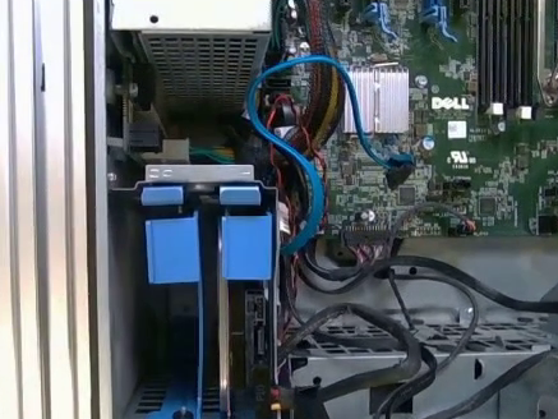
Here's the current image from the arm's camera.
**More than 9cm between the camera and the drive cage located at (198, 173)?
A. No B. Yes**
B. Yes

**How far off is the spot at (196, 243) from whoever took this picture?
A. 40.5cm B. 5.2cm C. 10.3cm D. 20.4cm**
D. 20.4cm

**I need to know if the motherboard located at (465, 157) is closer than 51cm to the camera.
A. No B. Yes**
B. Yes

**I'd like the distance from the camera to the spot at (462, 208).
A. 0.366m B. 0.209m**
A. 0.366m

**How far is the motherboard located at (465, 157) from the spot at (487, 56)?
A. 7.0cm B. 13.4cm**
A. 7.0cm

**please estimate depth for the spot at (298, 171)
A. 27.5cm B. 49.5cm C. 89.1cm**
A. 27.5cm

